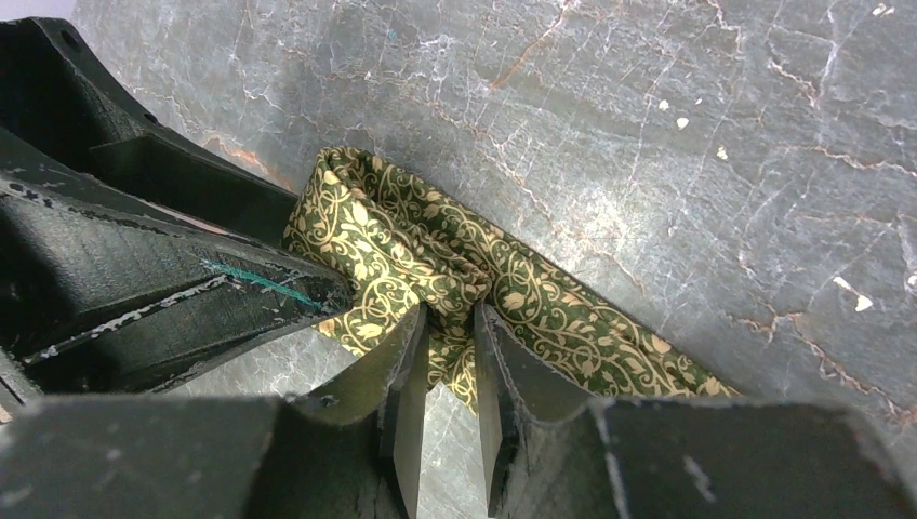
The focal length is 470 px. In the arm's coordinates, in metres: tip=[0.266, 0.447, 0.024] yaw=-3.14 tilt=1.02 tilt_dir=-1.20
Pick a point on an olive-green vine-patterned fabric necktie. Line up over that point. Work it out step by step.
Olive-green vine-patterned fabric necktie: pixel (376, 226)
Going straight down, the gripper lands at: (451, 313)
Gap right in the image ~ -0.014 m
Gap up in the image ~ 0.026 m
Image right, in the arm's axes = (cos(yaw), sin(yaw)) = (cos(-3.14), sin(-3.14)) = (-1.000, -0.002)
Image up, in the arm's axes = (-sin(yaw), cos(yaw)) = (0.002, -1.000)
Move = gap right * image right + gap up * image up = -0.014 * (-1.000, -0.002) + 0.026 * (0.002, -1.000) = (0.014, -0.026) m
New position = tip + move = (0.266, 0.447) + (0.014, -0.026) = (0.280, 0.421) m
Length of the move = sqrt(0.014**2 + (-0.026)**2) = 0.030 m
Lined up already (within 0.02 m)? 0.030 >= 0.02, so no
